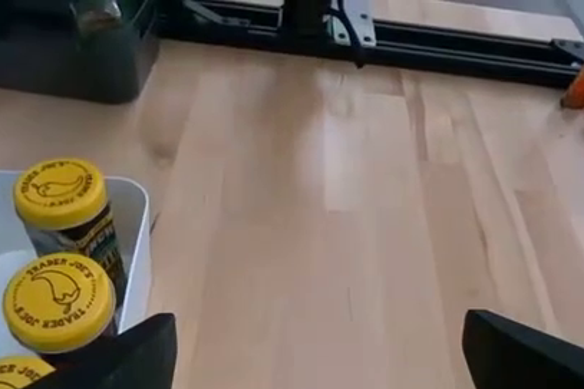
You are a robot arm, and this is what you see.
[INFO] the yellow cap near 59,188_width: 4.7 cm
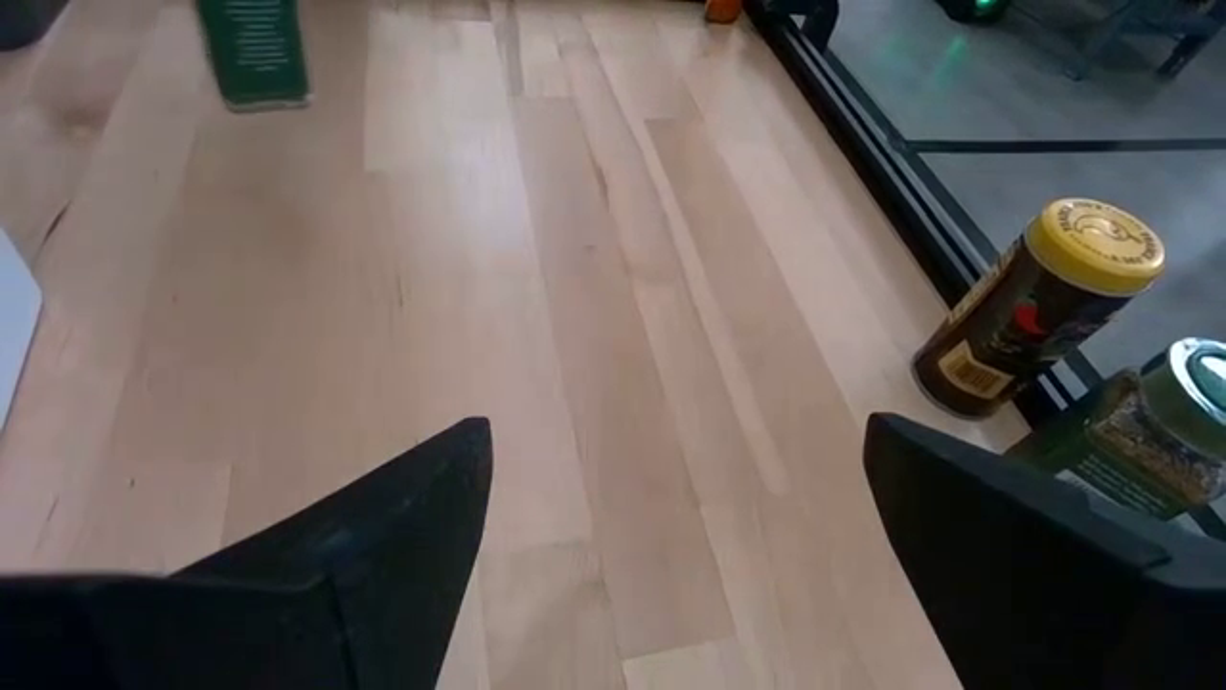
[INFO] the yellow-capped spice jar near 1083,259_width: 4.8 cm
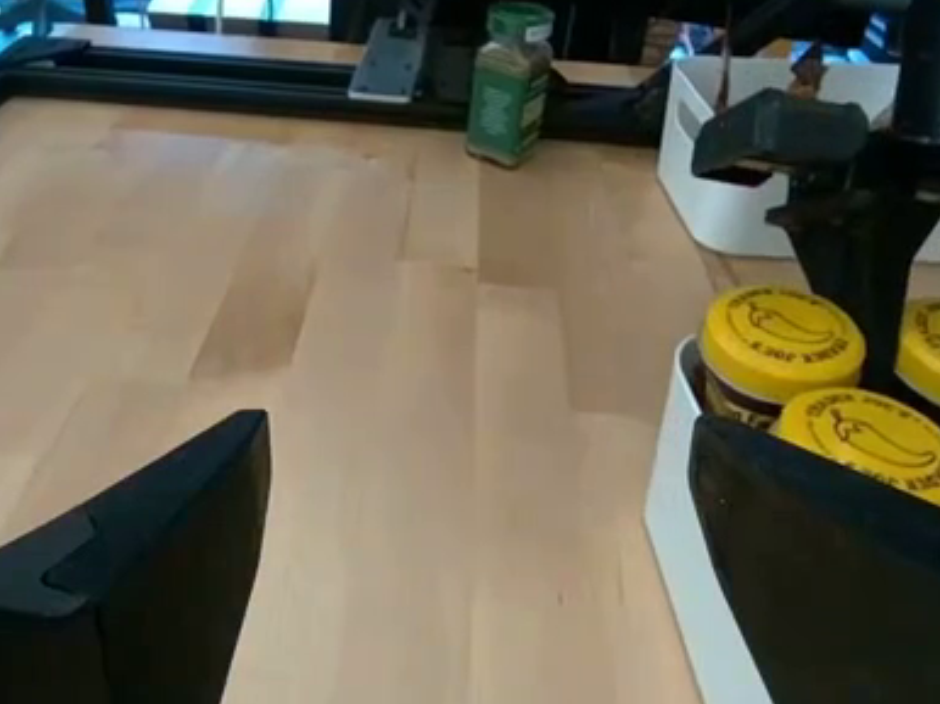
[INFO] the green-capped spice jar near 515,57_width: 5.1 cm
